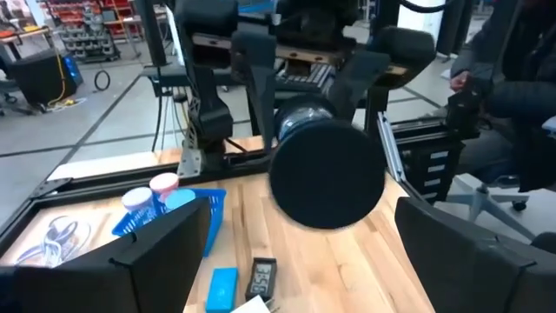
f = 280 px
Judge whether the surface at (259, 242) lies more than 30cm away from the camera. Answer: yes
Is the surface at (43, 189) in front of the surface at (385, 294), as seen from the camera? Answer: no
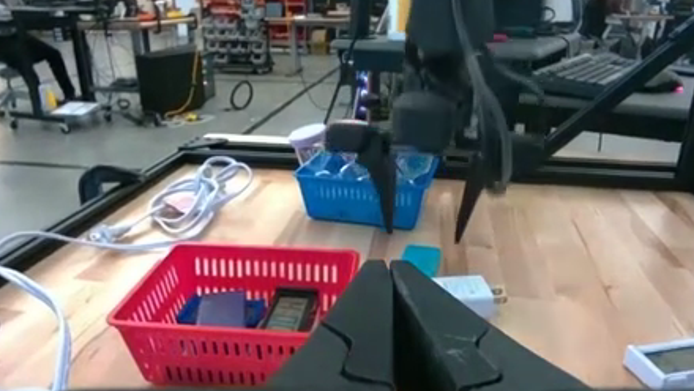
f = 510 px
Judge whether the surface at (308, 16) lies more than 200cm away from the camera. Answer: yes
Is the surface at (623, 306) in front of the surface at (634, 219), as seen from the camera? Answer: yes
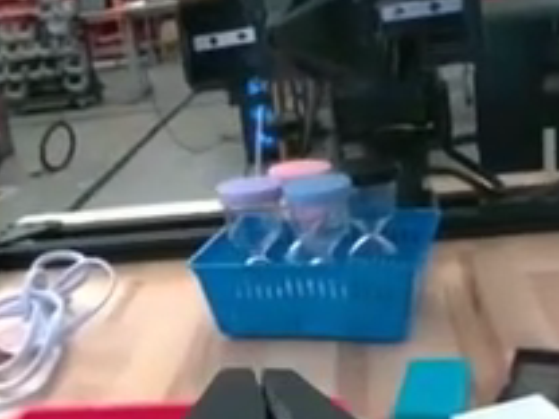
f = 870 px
Judge whether the surface at (530, 401) lies more than 100cm away from the camera. Answer: no
